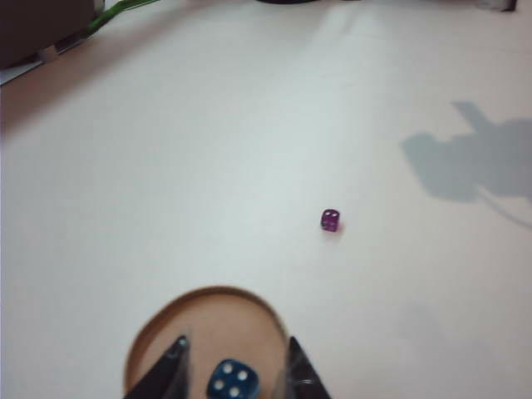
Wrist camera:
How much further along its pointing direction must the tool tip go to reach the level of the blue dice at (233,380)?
I'd say 0.2 in.
